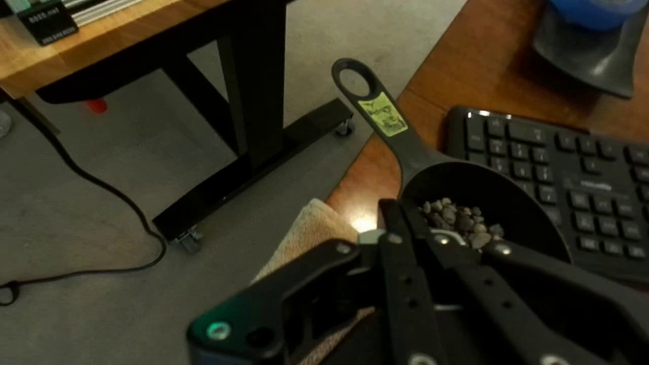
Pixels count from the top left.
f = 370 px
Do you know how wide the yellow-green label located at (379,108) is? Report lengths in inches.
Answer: About 0.5 in.
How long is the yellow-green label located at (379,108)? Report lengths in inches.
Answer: About 0.8 in.
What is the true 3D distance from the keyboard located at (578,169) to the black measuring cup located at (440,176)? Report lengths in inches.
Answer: About 7.9 in.
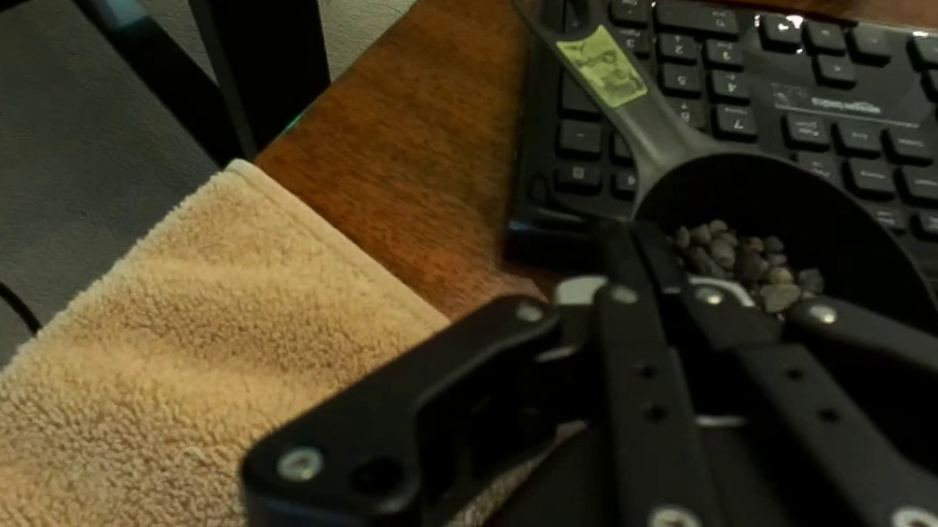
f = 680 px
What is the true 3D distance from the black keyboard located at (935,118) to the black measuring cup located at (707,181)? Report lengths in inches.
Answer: About 5.6 in.
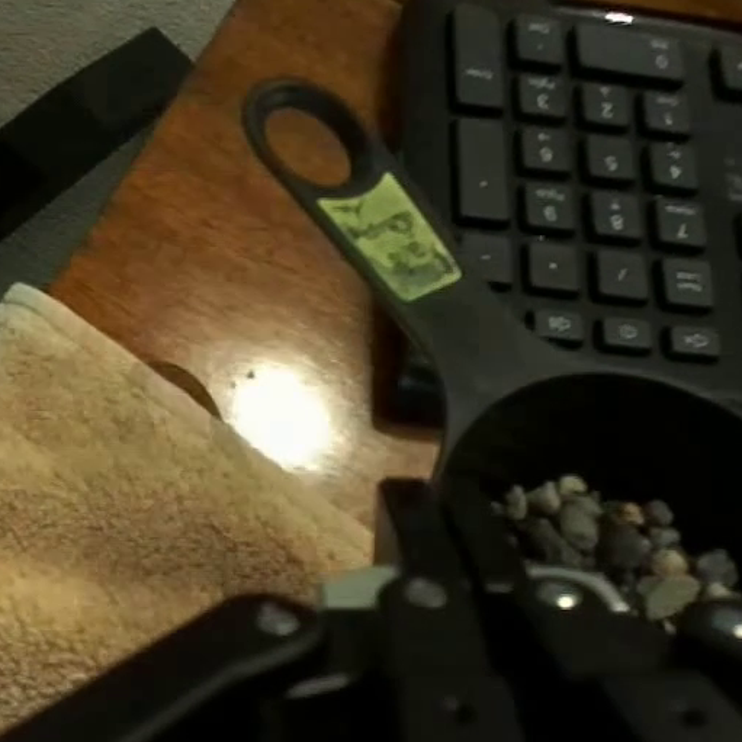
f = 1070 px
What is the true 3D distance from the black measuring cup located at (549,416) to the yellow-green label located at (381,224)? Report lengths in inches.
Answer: About 1.7 in.
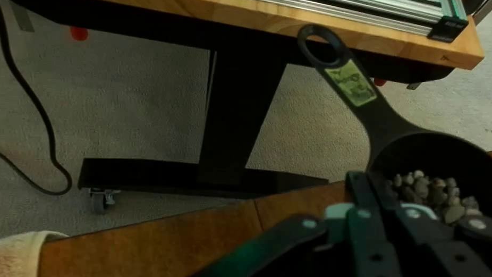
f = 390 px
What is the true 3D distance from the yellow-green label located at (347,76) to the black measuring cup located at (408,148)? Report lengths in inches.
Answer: About 1.8 in.
